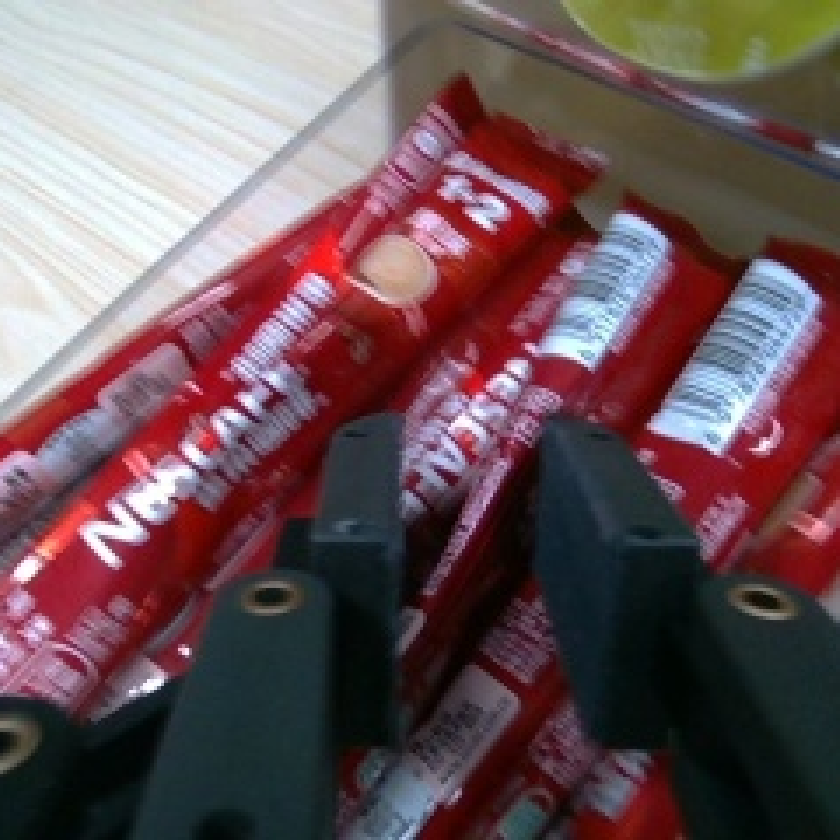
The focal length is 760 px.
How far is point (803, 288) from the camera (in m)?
0.115
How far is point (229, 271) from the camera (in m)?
0.142
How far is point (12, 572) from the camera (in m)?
0.110
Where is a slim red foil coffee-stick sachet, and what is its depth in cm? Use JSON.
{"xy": [110, 579], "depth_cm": 10.6}
